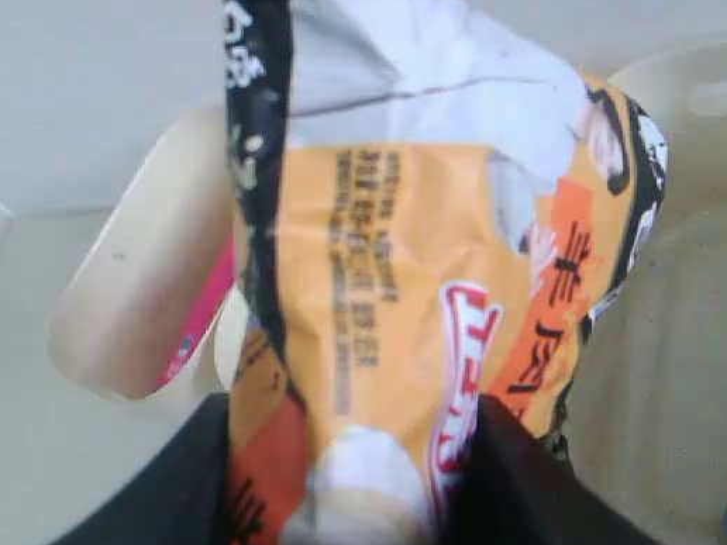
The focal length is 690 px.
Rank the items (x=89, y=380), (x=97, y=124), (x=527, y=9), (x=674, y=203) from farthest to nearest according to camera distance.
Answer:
(x=97, y=124) → (x=89, y=380) → (x=674, y=203) → (x=527, y=9)

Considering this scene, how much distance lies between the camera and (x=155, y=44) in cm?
56.0

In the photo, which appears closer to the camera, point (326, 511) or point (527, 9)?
point (326, 511)

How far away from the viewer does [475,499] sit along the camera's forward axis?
102 millimetres

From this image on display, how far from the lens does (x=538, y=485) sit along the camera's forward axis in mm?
87

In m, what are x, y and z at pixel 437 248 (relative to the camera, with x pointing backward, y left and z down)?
(-0.092, -0.010, -0.003)

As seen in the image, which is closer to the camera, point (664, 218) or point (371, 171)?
point (371, 171)

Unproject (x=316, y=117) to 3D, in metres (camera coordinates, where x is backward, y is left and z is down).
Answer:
(-0.087, 0.006, -0.019)

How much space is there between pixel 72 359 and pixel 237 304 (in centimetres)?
17.7

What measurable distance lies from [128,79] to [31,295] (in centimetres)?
41.4

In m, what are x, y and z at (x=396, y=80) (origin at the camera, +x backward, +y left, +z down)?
(-0.089, -0.004, -0.025)

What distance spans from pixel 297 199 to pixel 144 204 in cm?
53.3

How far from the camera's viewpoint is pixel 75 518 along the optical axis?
0.661 metres

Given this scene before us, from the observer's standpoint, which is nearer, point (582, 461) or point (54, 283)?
point (582, 461)

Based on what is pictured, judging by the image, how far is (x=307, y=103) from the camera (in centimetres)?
8.6

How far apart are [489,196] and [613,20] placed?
358 millimetres

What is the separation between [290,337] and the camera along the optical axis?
3.32 inches

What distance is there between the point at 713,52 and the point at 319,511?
1.205 feet

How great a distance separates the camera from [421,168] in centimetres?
9.1

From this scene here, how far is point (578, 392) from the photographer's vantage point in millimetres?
455

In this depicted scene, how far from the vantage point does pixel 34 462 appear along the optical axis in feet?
2.415

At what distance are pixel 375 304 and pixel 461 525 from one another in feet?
0.141

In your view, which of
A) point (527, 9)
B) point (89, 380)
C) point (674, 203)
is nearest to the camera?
point (527, 9)
